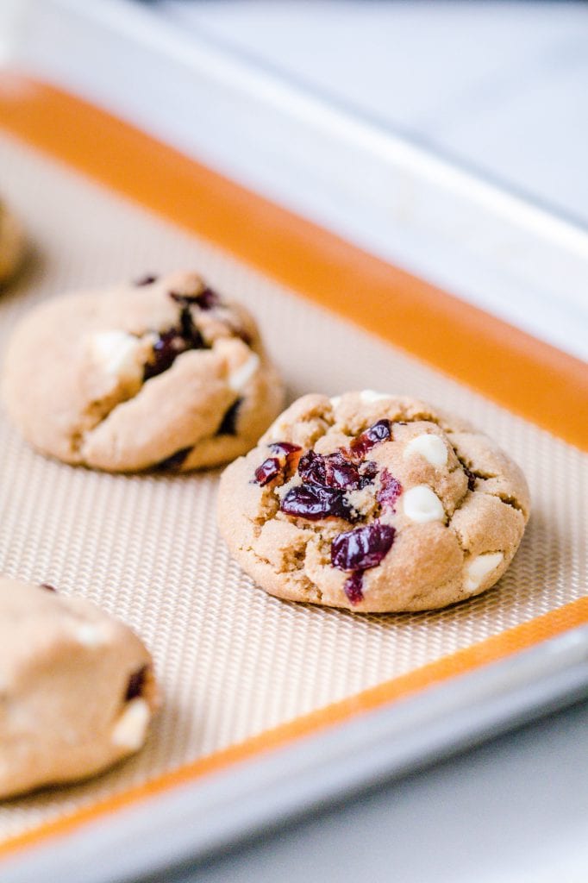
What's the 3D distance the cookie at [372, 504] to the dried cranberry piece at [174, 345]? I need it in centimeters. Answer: 7.6 cm
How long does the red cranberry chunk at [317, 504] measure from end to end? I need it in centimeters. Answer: 1.5 cm
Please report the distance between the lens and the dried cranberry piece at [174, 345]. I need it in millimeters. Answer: 422 mm
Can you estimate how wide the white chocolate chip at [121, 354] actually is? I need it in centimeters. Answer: 1.1 cm
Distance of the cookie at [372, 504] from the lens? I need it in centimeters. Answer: 37.4 cm
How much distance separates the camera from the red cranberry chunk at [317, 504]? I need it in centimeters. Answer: 37.5 cm
